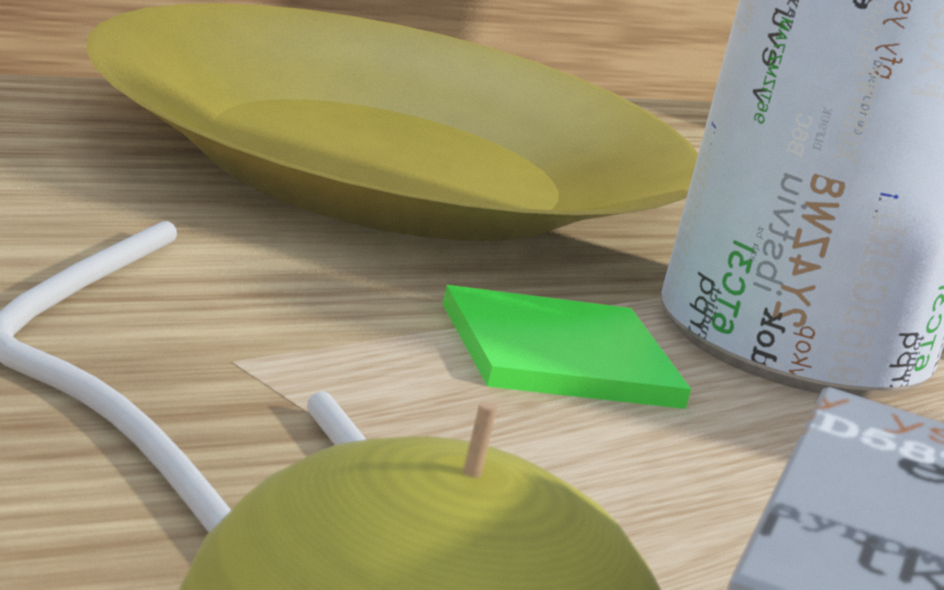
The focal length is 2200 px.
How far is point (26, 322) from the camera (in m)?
0.478
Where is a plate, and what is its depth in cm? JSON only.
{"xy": [391, 121], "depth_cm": 68.3}
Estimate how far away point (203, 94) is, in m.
0.654
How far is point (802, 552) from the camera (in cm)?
24.7
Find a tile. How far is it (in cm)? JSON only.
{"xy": [563, 347], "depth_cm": 52.6}
